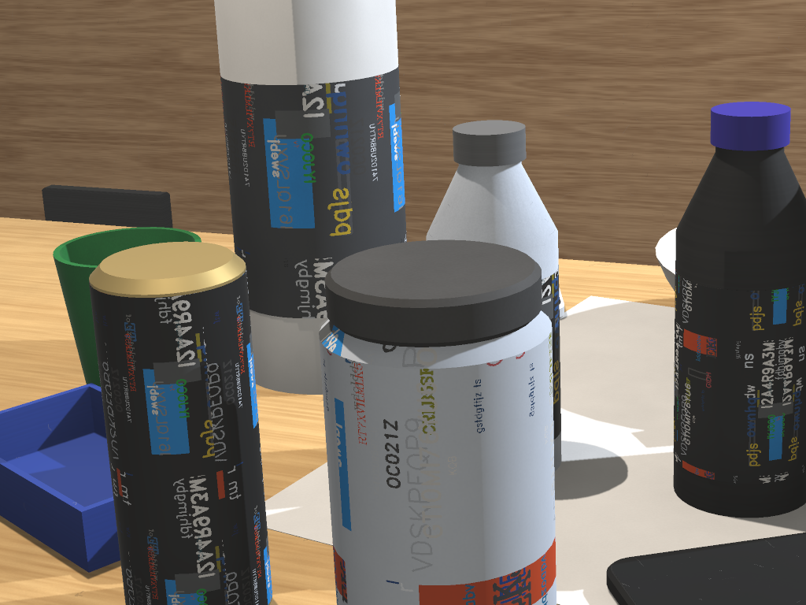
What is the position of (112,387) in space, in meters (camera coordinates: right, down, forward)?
(-0.098, 0.028, 0.517)

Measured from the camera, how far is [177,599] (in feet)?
1.747

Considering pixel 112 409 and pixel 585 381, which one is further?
pixel 585 381

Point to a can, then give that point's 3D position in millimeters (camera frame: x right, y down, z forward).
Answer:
[182,424], at (-74, 41, 512)

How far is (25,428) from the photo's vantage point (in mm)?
700

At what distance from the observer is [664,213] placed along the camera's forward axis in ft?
10.242

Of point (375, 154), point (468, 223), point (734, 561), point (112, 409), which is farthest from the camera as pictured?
point (375, 154)

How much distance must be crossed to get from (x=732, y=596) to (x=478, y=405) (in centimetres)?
14.1

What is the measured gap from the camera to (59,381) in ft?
2.627

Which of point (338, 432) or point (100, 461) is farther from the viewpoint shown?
point (100, 461)

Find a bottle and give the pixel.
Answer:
(742,323)

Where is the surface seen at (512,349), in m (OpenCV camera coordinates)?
(0.033, 0.014, 0.463)

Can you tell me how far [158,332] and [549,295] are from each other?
196 millimetres

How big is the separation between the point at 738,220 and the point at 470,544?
186 mm

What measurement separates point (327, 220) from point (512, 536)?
11.48 inches

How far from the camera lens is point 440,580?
0.476 metres

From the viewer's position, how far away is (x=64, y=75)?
3.549m

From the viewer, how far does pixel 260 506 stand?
543 mm

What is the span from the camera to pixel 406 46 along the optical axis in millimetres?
3218
